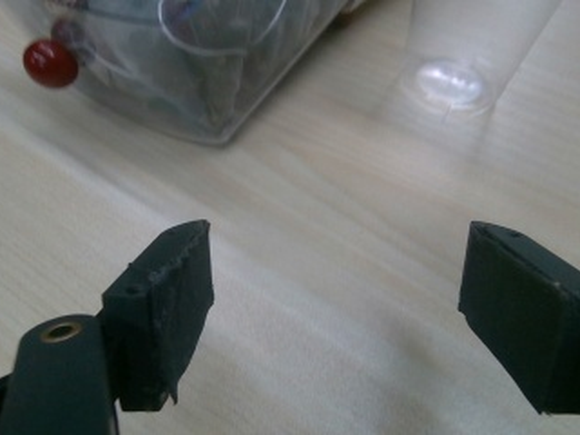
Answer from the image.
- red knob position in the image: <51, 62>
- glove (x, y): not in view
